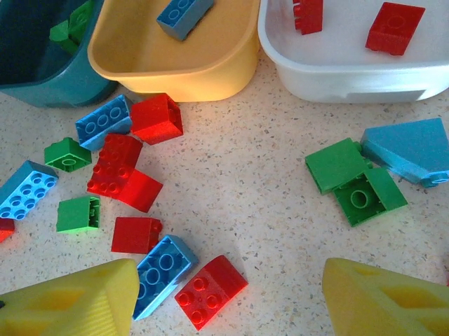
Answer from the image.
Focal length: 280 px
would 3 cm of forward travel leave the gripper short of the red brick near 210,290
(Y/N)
Y.
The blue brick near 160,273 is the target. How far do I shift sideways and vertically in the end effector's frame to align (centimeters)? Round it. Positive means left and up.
5, -10
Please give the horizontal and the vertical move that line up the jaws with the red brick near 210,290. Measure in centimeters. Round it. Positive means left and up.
1, -10
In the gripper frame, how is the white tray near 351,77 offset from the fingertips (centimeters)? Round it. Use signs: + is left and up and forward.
-8, 5, 13
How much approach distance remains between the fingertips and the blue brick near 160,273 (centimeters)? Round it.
9
